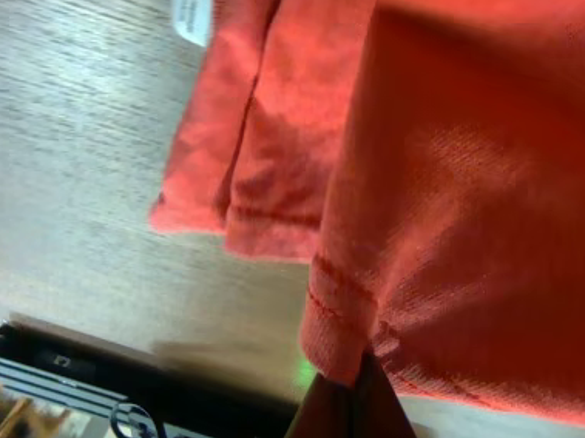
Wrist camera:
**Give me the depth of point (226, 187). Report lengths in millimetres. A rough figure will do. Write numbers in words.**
one hundred sixty millimetres

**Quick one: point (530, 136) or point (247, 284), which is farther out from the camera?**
point (247, 284)

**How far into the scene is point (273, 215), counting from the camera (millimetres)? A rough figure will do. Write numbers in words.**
one hundred sixty-one millimetres

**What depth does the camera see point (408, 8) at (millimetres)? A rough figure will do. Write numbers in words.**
one hundred twenty millimetres

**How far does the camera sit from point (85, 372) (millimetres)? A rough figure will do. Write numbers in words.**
three hundred thirty-three millimetres

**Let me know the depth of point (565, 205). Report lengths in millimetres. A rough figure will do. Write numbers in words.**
one hundred twenty-nine millimetres

